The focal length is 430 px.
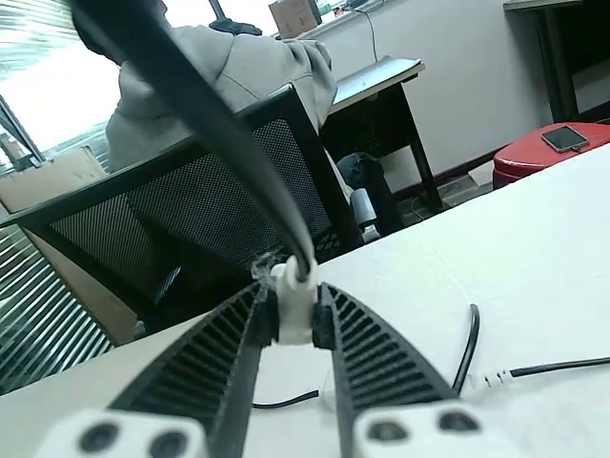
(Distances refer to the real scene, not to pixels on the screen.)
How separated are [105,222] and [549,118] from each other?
1553 mm

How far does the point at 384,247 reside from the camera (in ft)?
1.464

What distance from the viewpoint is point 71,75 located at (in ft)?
4.344

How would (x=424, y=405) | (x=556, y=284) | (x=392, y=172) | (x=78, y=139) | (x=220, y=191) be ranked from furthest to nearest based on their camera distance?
(x=392, y=172) → (x=78, y=139) → (x=220, y=191) → (x=556, y=284) → (x=424, y=405)

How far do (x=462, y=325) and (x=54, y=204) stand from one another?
21.56 inches

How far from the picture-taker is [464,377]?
26.8 cm

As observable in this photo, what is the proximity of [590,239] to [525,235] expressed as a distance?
0.048m

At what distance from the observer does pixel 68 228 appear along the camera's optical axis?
63.6 centimetres

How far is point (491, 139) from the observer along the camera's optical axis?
1604 millimetres

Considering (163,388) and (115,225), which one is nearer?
(163,388)

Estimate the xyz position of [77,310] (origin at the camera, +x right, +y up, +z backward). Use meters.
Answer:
(-0.494, -0.196, -0.972)

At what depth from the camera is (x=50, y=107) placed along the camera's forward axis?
1.191 meters

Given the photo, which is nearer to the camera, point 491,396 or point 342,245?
point 491,396

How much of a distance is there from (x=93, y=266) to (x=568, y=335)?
64.3 cm

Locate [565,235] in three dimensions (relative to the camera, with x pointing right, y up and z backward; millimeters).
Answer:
(212, -10, -346)

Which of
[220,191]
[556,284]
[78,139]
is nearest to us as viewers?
[556,284]

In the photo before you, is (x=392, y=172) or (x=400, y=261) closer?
(x=400, y=261)

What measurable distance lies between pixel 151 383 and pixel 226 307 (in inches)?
1.24

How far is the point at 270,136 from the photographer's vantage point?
572 mm

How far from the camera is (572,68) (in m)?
1.488

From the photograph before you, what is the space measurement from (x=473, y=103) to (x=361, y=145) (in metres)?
0.472

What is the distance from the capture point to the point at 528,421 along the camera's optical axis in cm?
23.5

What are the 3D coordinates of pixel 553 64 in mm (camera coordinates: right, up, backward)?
(836, 521, -1430)
